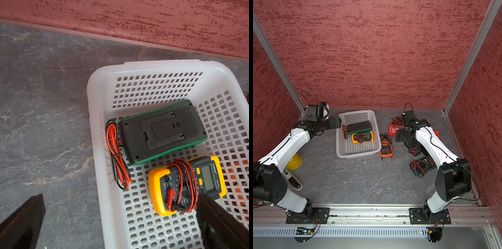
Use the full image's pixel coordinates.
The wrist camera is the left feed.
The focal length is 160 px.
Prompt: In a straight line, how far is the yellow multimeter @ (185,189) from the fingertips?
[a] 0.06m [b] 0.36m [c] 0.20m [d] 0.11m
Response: [c]

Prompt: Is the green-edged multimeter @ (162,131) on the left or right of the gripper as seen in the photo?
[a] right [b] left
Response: [a]

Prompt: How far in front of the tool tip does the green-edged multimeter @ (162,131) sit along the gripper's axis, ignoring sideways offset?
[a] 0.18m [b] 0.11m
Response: [a]

